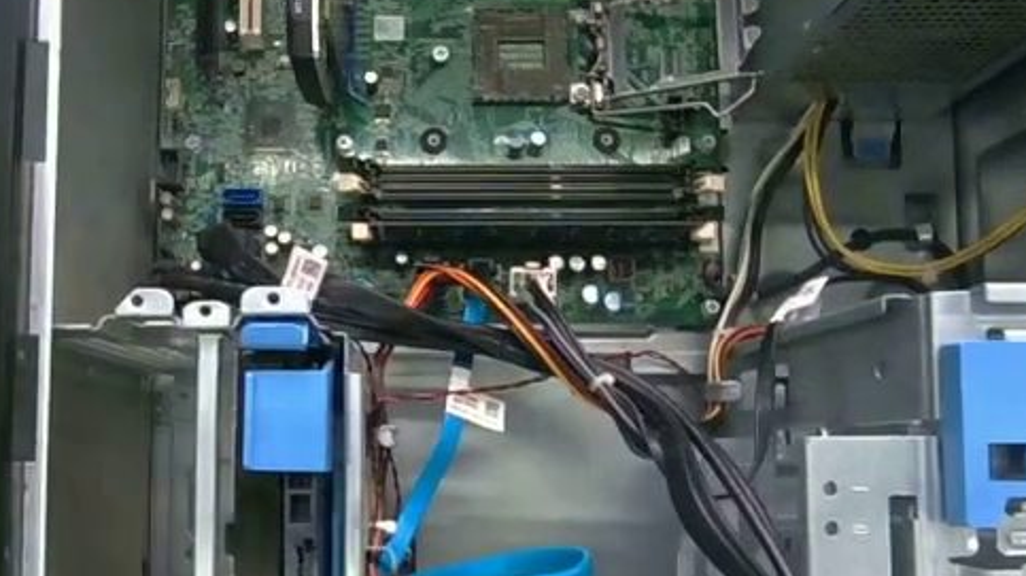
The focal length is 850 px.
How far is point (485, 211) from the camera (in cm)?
35.4
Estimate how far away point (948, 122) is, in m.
0.373
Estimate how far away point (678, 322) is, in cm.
36.4
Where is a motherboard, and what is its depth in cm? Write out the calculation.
Position in the image: (466, 66)
Opposite edges: (164, 96), (736, 96)
Apparent span = 736 - 164 = 572 px
Real span ≈ 24.7 cm
Depth = focal length × real span / apparent span = 850 × 24.7 / 572 = 36.7 cm
